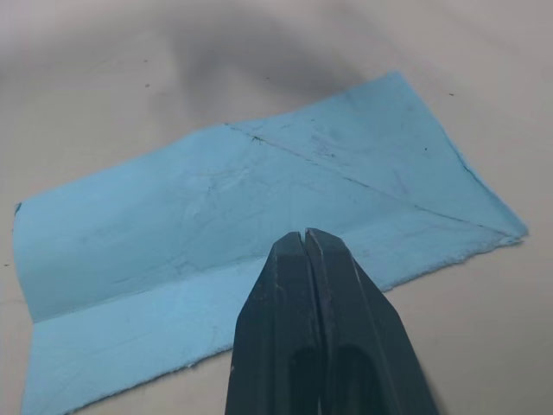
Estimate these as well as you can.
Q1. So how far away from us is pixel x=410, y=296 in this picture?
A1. 9.2cm

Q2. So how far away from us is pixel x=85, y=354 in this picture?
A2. 9.4cm

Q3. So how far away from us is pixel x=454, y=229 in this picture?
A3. 10.0cm

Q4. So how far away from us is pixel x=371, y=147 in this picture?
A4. 12.2cm

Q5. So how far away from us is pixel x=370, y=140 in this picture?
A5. 12.4cm

